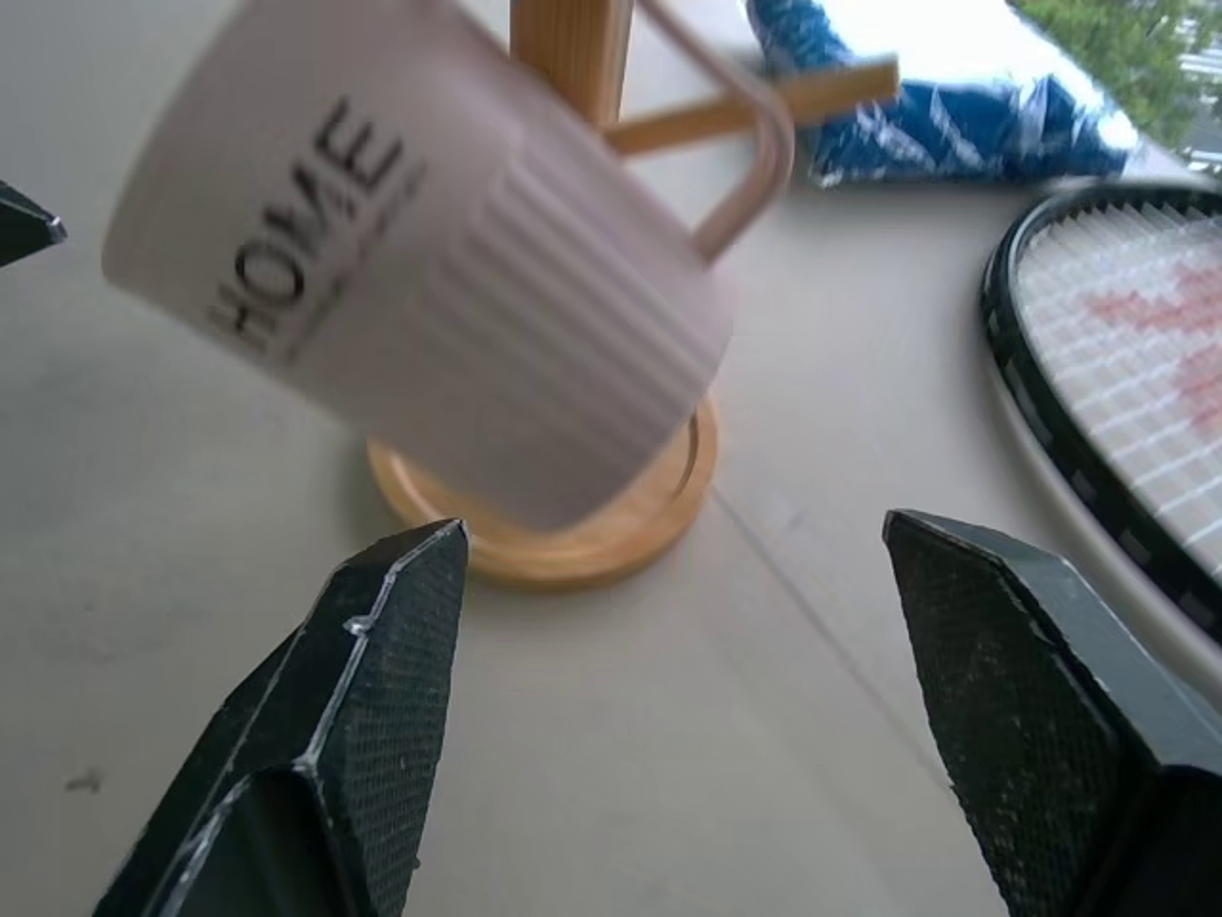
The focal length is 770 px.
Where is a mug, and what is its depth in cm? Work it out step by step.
Pixel: (430, 287)
Edge pixels: (216, 40), (725, 346)
Apparent size = √((725 − 216)² + (346 − 40)²) = 594 px
Physical size ≈ 10.5 cm
Depth = focal length × physical size ÷ apparent size = 770 × 10.5 ÷ 594 = 13.6 cm
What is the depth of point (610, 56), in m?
0.15
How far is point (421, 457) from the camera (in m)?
0.16
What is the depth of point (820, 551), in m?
0.26
